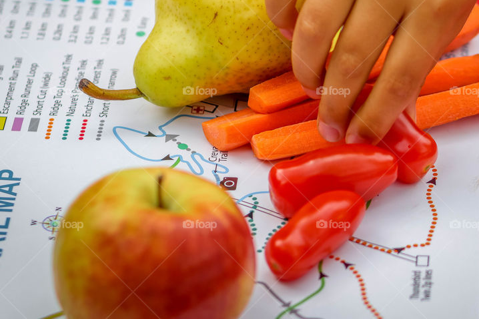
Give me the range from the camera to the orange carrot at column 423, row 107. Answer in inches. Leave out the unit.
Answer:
12.9
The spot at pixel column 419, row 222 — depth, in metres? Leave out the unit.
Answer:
0.302
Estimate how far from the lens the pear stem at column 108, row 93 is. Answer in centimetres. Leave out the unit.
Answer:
32.1
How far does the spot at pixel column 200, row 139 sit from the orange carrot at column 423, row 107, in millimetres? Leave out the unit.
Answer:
79
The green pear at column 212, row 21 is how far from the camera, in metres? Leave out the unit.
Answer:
0.313
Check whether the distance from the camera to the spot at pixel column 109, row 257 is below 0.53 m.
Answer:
yes
